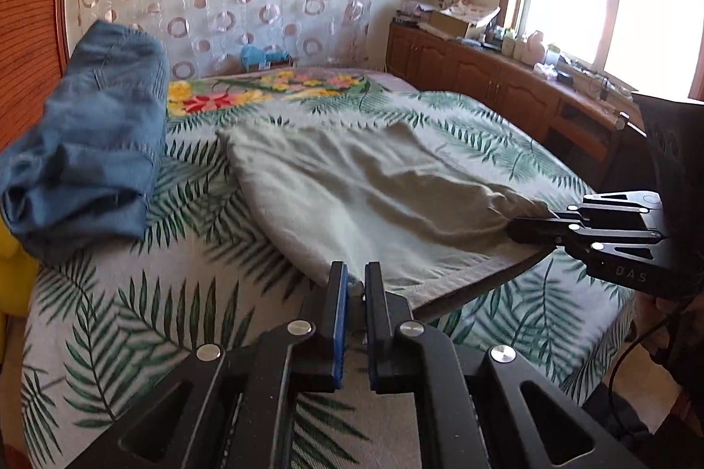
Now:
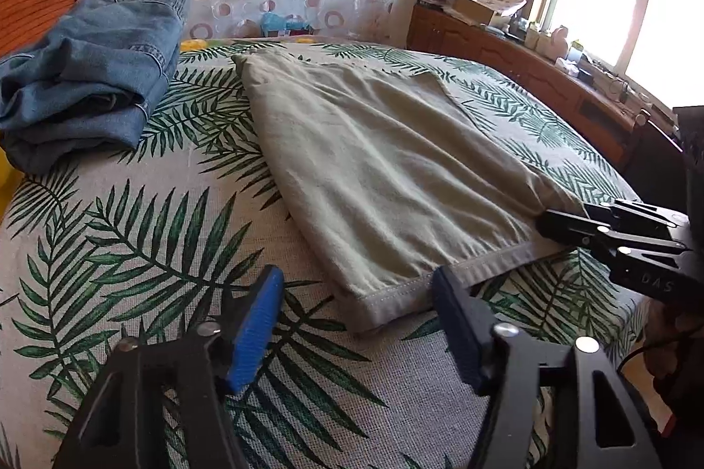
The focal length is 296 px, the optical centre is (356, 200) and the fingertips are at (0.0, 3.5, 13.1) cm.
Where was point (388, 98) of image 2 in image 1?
[362, 163]
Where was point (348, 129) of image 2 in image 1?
[330, 202]
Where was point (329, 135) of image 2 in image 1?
[314, 212]
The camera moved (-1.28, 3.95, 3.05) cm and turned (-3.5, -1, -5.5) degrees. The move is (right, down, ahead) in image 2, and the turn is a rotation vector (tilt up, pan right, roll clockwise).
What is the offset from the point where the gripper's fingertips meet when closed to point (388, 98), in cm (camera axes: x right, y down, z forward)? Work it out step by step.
In image 1: (362, 163)
Lens distortion: too large to triangulate
Depth ≈ 24.5 cm
Right of the camera ≈ 2.7 cm
Down from the camera ≈ -8.8 cm
Offset = (right, down, depth) - fingertips = (2.7, -8.8, 24.5) - (0.0, 3.5, 13.1) = (2.7, -12.3, 11.4) cm
Between the fingers? no
